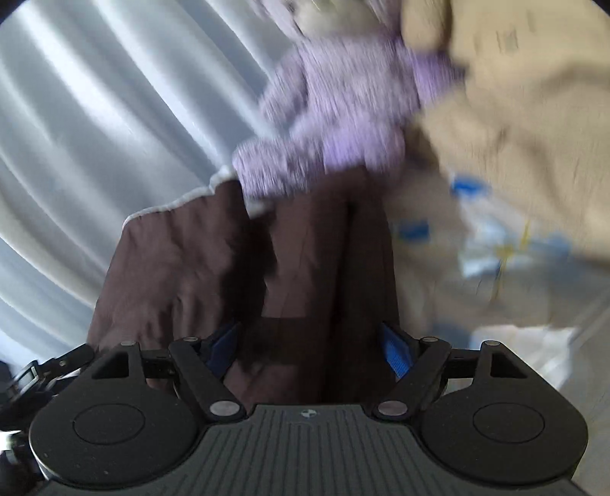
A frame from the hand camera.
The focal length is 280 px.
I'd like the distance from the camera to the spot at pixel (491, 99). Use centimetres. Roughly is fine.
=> The spot at pixel (491, 99) is at a depth of 16 cm.
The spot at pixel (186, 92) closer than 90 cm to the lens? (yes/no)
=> yes
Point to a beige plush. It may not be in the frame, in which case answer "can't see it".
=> (515, 134)
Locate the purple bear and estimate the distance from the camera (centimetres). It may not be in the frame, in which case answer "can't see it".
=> (343, 126), 28 cm
